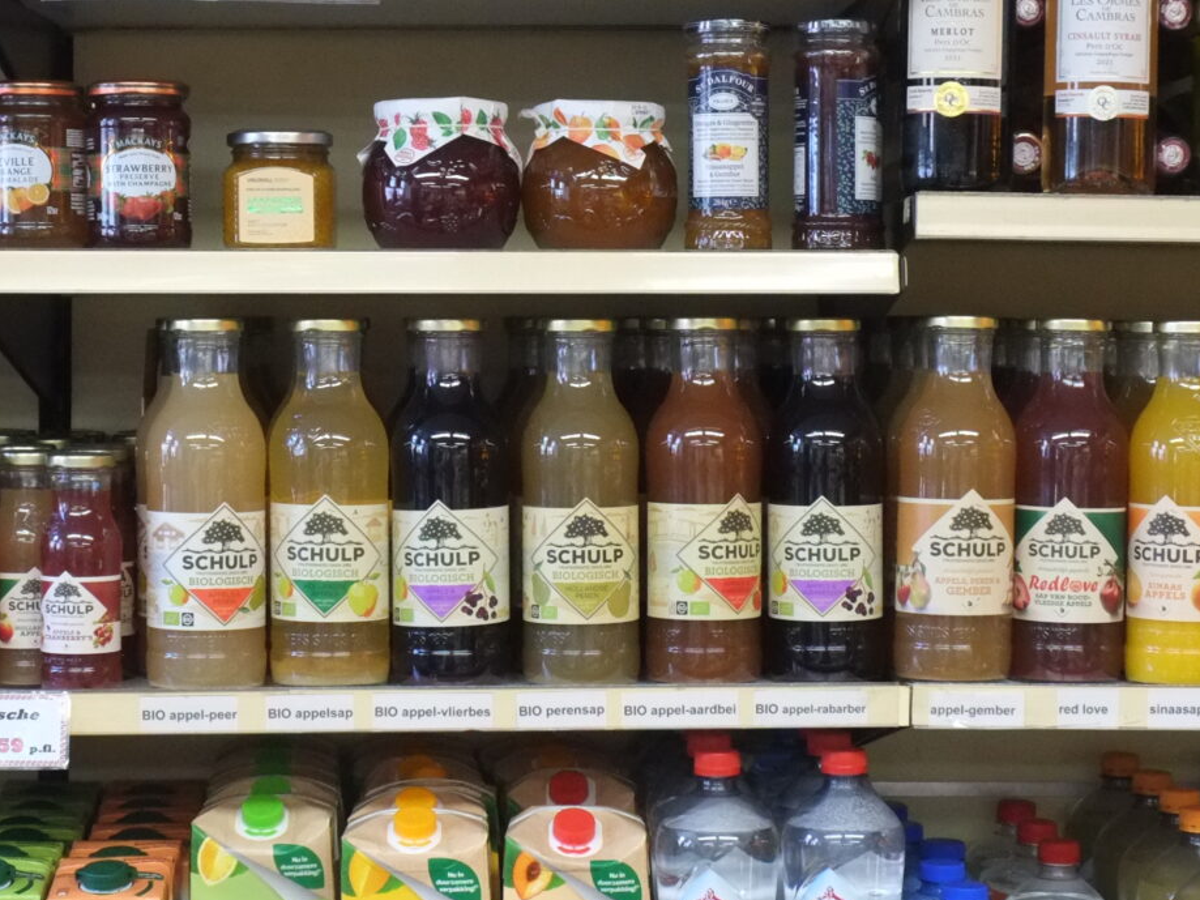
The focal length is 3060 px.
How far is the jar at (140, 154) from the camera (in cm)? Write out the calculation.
Endpoints: (139, 81), (142, 247)
True size ≈ 11.0 cm
Apparent size = √((142 - 139)² + (247 - 81)²) = 166 px
Distance from the camera = focal length × true size / apparent size = 3060 × 11.0 / 166 = 202.8 cm
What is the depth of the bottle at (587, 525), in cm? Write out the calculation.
Endpoints: (581, 319), (578, 685)
True size ≈ 24.8 cm
Apparent size = √((581 - 578)² + (685 - 319)²) = 366 px
Distance from the camera = focal length × true size / apparent size = 3060 × 24.8 / 366 = 207.3 cm
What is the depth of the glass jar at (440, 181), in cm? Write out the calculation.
Endpoints: (362, 173), (520, 173)
True size ≈ 10.8 cm
Apparent size = 520 - 362 = 158 px
Distance from the camera = focal length × true size / apparent size = 3060 × 10.8 / 158 = 209.2 cm
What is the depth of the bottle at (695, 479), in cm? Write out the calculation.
Endpoints: (706, 318), (701, 681)
True size ≈ 25.2 cm
Apparent size = √((706 - 701)² + (681 - 318)²) = 363 px
Distance from the camera = focal length × true size / apparent size = 3060 × 25.2 / 363 = 212.4 cm
